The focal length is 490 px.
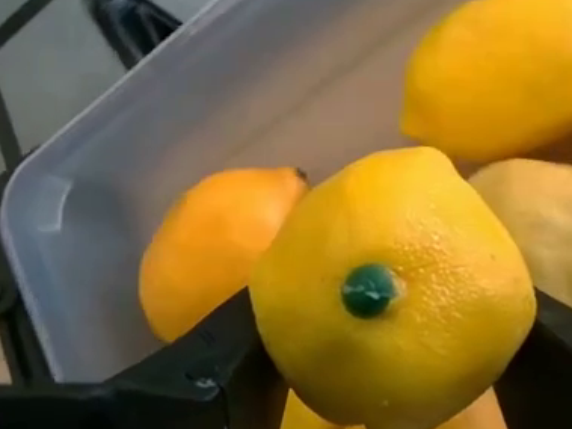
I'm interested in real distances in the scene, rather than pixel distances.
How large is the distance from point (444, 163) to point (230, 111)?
144 millimetres

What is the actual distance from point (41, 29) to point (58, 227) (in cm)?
169.1

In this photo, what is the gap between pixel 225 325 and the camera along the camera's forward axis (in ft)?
0.257

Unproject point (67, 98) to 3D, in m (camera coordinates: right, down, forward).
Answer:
(-0.648, -0.347, 1.544)

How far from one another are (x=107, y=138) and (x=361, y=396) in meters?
0.159

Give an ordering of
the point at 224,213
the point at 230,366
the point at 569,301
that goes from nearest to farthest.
1. the point at 230,366
2. the point at 569,301
3. the point at 224,213

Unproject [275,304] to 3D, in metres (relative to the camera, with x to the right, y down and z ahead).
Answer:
(-0.001, 0.014, 0.075)

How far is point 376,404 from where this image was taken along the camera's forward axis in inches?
2.67

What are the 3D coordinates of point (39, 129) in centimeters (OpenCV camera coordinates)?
(-74.3, -26.1, 158.5)

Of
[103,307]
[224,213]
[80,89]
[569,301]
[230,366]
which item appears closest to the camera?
[230,366]

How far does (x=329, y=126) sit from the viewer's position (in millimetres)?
200

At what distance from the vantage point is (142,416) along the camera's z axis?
0.045 m

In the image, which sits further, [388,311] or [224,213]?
[224,213]

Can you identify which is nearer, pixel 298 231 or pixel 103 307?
pixel 298 231

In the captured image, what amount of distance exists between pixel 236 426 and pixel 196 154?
167 mm

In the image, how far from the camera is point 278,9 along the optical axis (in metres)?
0.170

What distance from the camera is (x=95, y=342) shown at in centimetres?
19.0

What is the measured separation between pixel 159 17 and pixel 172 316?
139 mm

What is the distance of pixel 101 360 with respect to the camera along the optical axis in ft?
0.616

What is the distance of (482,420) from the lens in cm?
12.5

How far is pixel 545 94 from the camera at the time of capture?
0.129 meters

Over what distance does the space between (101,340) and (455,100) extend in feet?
0.500

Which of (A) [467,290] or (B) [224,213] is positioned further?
(B) [224,213]
